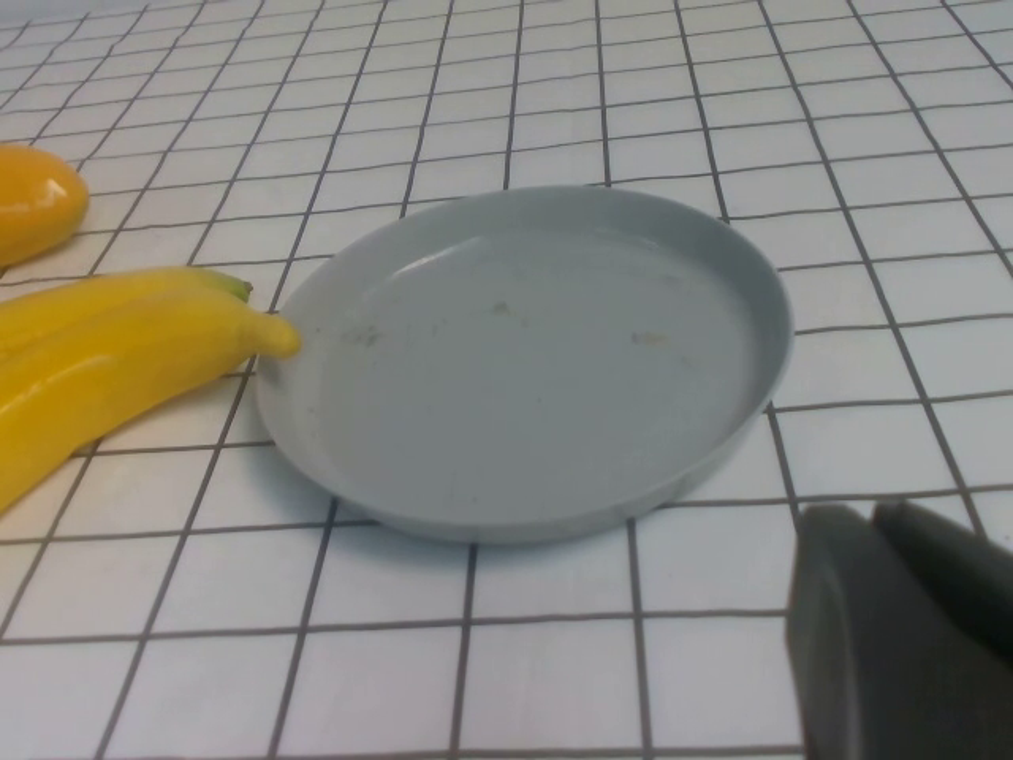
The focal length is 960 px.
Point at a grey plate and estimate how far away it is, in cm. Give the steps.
Position in the image: (524, 355)
Edge pixels: (258, 364), (785, 364)
Apparent size = 785 - 258 = 527 px
True size ≈ 18.7 cm
Depth = focal length * true size / apparent size = 960 * 18.7 / 527 = 34.1 cm
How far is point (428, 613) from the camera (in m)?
0.282
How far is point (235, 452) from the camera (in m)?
0.348
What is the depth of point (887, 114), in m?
0.460
